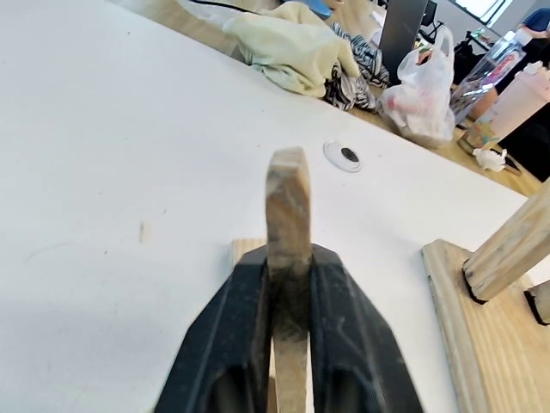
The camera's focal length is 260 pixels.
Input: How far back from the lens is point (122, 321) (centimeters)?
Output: 15 cm from the camera.
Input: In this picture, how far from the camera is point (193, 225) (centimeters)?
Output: Roughly 21 cm.
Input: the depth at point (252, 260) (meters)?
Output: Point (252, 260) sits about 0.08 m away.
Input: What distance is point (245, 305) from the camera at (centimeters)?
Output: 6 cm, roughly.
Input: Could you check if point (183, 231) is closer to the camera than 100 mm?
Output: No
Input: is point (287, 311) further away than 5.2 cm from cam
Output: Yes
